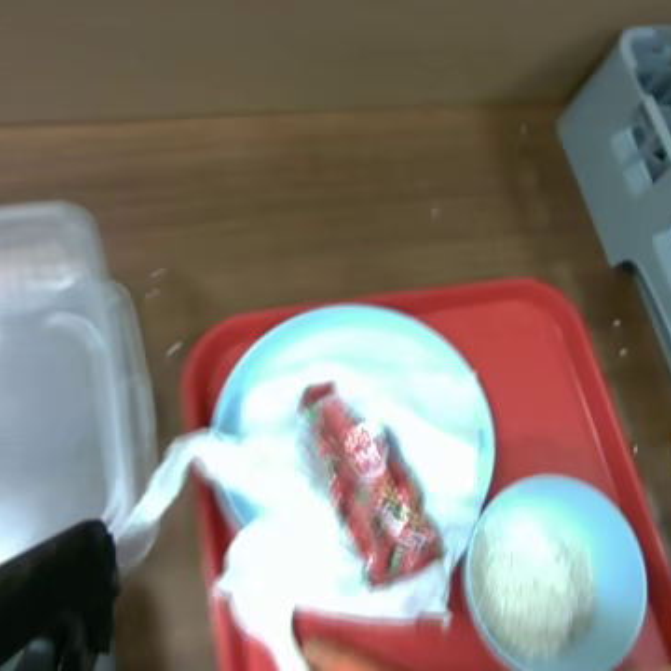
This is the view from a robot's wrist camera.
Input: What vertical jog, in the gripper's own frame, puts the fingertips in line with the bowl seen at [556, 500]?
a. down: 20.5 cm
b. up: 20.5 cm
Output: a.
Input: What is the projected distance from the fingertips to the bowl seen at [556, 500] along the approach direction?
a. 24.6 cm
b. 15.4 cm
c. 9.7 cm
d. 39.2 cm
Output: a.
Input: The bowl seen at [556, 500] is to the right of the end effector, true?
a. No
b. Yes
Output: b.
